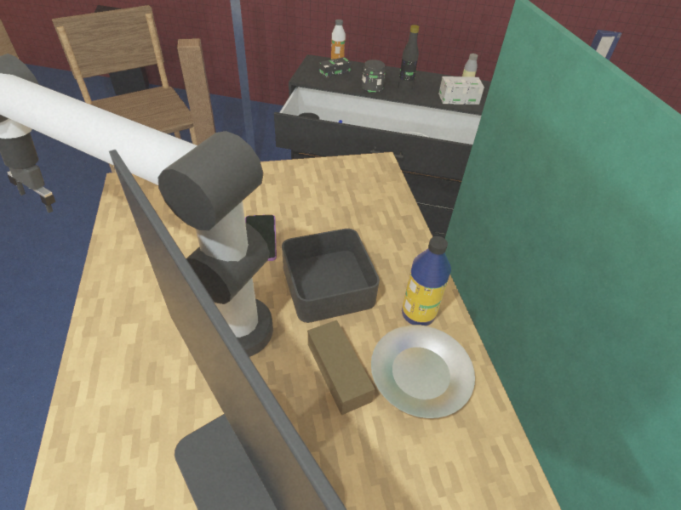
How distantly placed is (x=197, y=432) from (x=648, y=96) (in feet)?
2.902

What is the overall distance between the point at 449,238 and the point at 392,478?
996mm

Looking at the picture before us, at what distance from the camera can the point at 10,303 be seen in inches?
78.03

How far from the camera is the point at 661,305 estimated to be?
29.35 inches

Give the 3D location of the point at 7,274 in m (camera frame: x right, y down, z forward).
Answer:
(-1.513, 0.091, 2.089)

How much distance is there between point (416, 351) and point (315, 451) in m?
0.251

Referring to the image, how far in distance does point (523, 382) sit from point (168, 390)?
0.876 meters

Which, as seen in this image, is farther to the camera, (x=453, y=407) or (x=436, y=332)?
(x=436, y=332)

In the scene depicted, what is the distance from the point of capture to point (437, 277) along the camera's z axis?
0.774m

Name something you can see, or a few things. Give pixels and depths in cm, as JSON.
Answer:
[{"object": "bottle", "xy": [426, 283], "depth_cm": 78.3}, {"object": "plate", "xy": [422, 371], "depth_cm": 80.2}, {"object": "block", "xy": [340, 367], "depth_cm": 75.3}, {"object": "bin", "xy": [329, 274], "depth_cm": 94.7}]

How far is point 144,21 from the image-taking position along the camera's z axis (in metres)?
2.166

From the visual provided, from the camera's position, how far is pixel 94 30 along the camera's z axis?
2.081m

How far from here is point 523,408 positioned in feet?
3.942

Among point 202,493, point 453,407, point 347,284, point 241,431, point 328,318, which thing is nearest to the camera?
point 241,431

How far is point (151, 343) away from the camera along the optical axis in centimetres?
82.0

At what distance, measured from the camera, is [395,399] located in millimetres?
752

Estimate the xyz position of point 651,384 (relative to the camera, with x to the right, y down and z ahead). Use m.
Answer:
(0.529, 0.221, 0.783)

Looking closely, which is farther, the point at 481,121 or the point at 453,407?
the point at 481,121
